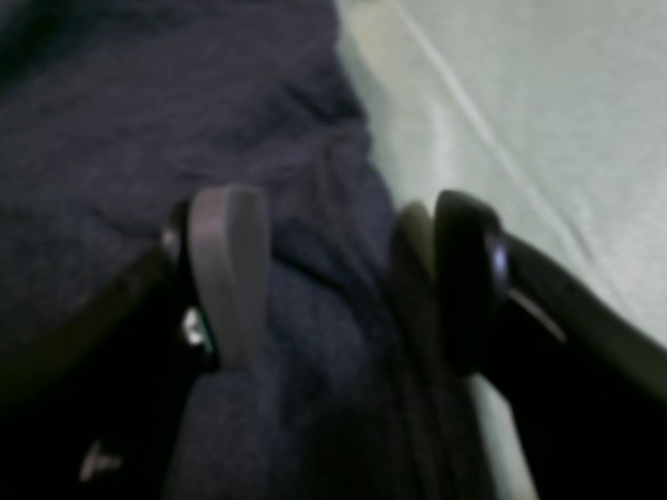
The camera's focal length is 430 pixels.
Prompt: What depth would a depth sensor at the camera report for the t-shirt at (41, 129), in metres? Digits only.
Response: 0.138

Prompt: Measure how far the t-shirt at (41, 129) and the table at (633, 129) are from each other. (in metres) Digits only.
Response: 0.176

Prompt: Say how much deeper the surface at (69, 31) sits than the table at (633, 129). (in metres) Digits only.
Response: 0.025

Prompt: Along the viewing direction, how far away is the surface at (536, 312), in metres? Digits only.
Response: 0.071

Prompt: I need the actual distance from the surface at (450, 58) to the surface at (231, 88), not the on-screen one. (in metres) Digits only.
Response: 0.066

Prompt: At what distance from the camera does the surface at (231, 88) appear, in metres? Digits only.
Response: 0.130

